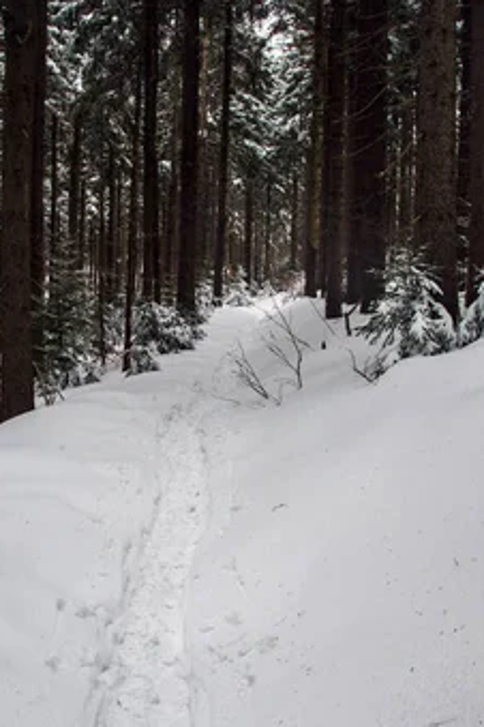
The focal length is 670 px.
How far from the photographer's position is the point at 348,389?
852 centimetres

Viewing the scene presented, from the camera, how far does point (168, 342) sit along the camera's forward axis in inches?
647

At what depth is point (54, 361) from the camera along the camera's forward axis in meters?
13.8

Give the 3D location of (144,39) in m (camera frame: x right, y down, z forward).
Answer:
(-2.45, -8.13, 16.51)

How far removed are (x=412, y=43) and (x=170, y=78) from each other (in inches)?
424

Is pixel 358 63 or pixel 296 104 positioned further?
pixel 296 104

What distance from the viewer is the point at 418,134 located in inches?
319

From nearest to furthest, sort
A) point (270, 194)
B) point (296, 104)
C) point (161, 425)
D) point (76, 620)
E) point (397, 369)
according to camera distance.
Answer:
point (76, 620), point (397, 369), point (161, 425), point (296, 104), point (270, 194)

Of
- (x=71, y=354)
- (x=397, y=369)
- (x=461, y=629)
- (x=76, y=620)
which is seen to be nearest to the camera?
(x=461, y=629)

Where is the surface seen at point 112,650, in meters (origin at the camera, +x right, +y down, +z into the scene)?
(-0.87, 1.91, 4.52)

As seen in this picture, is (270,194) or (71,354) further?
(270,194)

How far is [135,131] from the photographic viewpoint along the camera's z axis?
20.4m

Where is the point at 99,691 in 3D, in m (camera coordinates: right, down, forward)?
(-0.86, 1.96, 4.06)

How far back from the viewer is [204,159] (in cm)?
3212

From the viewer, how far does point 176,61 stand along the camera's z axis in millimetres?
19072

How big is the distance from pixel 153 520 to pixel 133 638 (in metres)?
2.11

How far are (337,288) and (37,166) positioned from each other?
7.06 metres

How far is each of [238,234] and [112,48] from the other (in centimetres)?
3308

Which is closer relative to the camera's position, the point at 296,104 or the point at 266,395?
the point at 266,395

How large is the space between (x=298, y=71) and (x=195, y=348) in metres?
15.6

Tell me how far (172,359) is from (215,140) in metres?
15.4

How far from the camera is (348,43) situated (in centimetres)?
1294

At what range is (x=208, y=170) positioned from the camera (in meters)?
38.8
